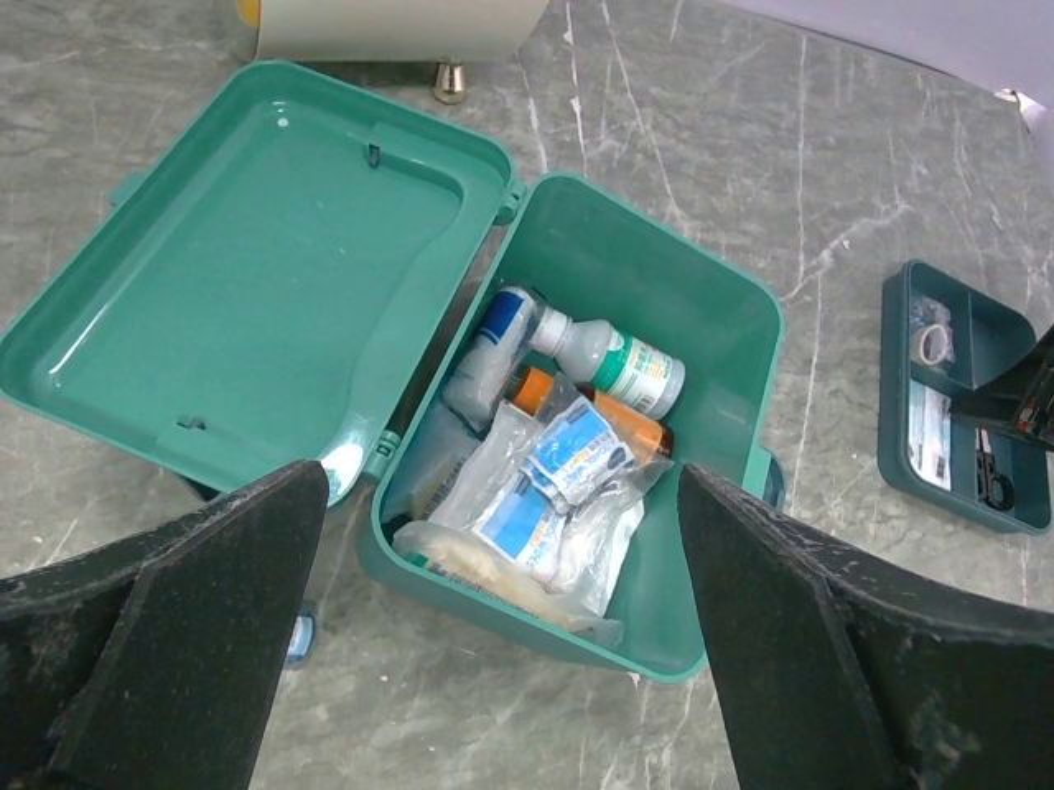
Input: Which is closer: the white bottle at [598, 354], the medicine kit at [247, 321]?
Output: medicine kit
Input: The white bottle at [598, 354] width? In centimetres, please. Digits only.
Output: 3.7
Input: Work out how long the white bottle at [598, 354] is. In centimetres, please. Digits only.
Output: 9.7
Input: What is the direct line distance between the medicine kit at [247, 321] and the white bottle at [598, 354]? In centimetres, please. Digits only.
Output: 20.1
